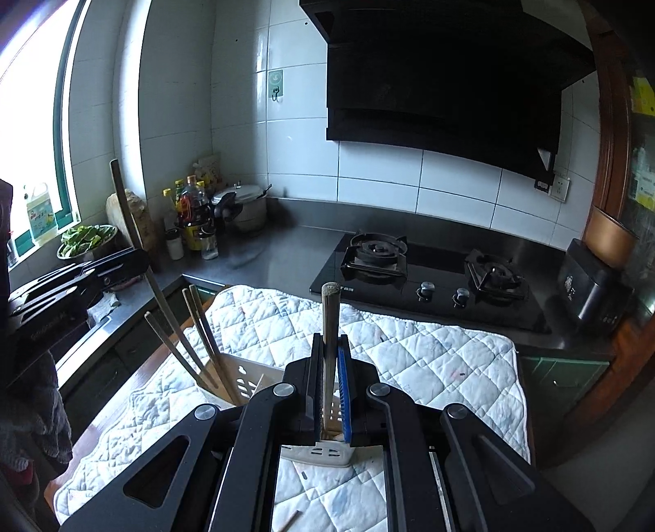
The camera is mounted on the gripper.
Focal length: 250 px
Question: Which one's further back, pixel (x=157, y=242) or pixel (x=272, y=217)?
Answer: Pixel (x=272, y=217).

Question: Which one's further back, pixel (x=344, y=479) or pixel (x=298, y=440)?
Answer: Pixel (x=344, y=479).

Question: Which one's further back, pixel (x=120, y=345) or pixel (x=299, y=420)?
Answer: Pixel (x=120, y=345).

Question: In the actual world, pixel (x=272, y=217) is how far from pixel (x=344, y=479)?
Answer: 104.3 centimetres.

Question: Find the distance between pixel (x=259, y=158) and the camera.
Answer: 101.2 centimetres.

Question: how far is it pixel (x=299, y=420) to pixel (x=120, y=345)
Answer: 74.3 centimetres.

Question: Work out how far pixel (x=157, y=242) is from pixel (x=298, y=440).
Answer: 92.2 centimetres.

